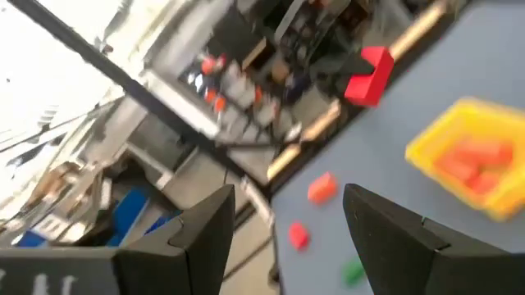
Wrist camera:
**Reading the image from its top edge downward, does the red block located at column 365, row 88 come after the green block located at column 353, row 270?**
no

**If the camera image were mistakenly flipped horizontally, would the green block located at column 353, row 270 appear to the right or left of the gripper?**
left

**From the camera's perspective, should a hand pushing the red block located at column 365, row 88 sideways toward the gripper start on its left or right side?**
right

